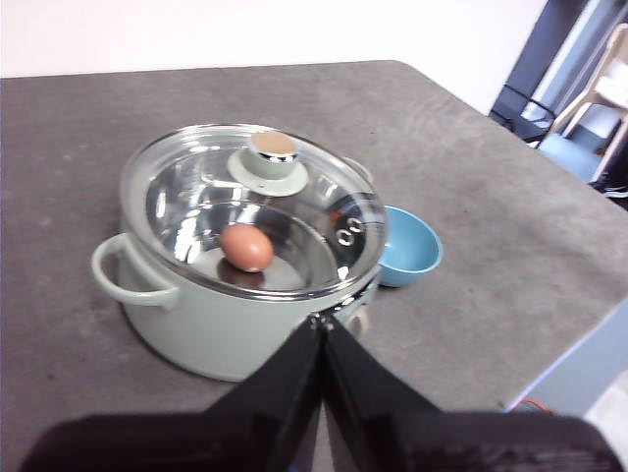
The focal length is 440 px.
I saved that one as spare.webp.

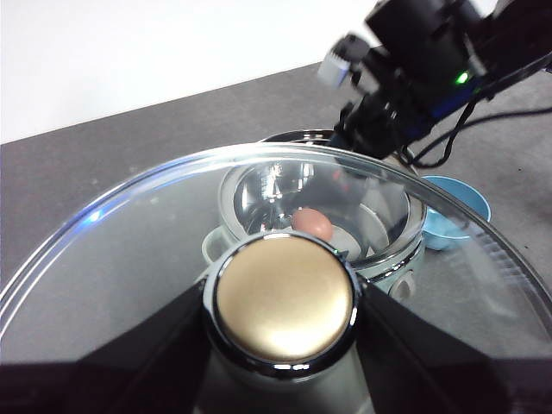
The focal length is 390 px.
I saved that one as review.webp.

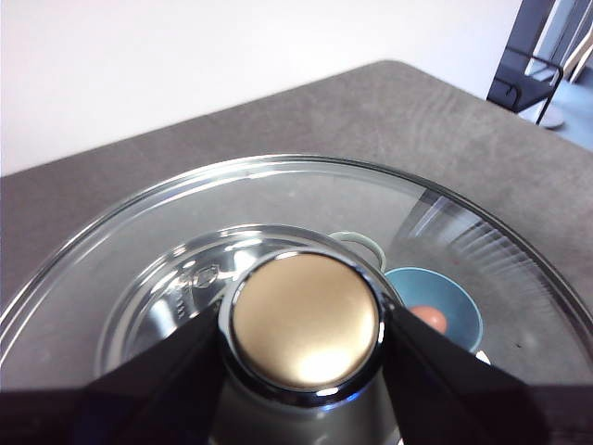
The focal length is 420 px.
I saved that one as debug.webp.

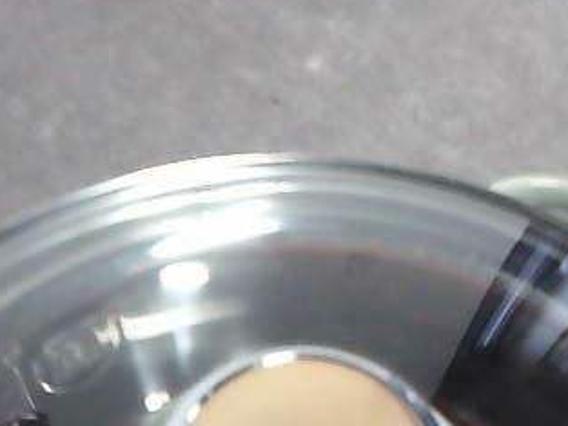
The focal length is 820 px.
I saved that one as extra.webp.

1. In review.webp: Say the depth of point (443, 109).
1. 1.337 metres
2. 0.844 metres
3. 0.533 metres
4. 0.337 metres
4
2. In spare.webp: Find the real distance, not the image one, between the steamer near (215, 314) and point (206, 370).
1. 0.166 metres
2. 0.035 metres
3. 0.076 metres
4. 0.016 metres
3
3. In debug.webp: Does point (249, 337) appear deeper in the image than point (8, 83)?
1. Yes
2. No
2
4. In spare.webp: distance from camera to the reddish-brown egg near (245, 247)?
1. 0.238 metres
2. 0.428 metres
2
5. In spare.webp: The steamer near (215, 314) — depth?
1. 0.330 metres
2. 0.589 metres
1
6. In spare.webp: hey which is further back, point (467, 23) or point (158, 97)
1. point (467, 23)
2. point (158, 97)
1
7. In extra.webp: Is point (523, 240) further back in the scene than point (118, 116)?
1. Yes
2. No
2
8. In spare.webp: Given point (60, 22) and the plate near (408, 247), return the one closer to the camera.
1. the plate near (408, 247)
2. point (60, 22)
1
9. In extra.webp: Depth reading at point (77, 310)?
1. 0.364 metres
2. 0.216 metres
2
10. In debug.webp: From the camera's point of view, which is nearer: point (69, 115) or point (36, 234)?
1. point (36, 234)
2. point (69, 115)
1
